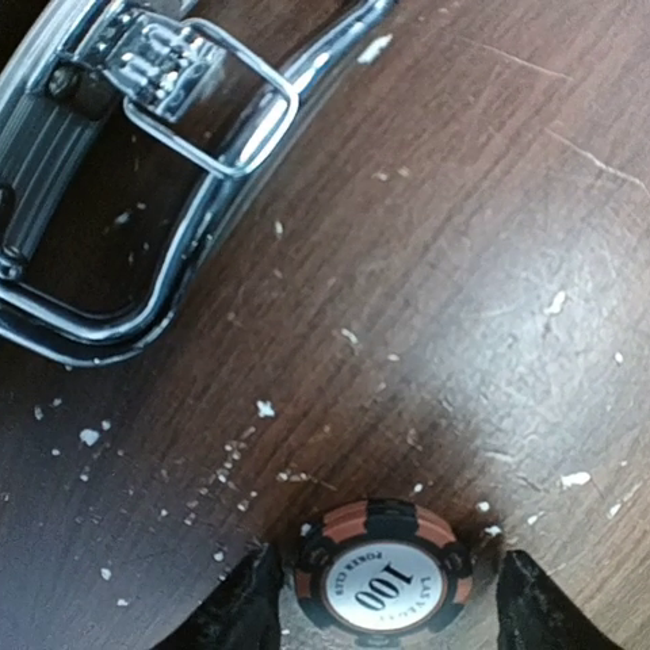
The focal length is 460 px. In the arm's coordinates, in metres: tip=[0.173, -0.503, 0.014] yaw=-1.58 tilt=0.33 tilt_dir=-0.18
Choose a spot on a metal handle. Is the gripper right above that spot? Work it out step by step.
Metal handle: at (6, 308)
Spot straight below the gripper: (387, 574)
Error right in the image ≈ -0.067 m
Error up in the image ≈ 0.061 m
Image right, in the arm's axes = (cos(yaw), sin(yaw)) = (cos(-1.58), sin(-1.58)) = (-0.009, -1.000)
Image up, in the arm's axes = (-sin(yaw), cos(yaw)) = (1.000, -0.009)
Move = error right * image right + error up * image up = -0.067 * (-0.009, -1.000) + 0.061 * (1.000, -0.009) = (0.062, 0.066) m
Goal = tip + move = (0.173, -0.503) + (0.062, 0.066) = (0.235, -0.437) m
Distance to move = sqrt(0.062^2 + 0.066^2) = 0.091 m
Lined up (within 0.02 m)? 0.091 >= 0.02, so no
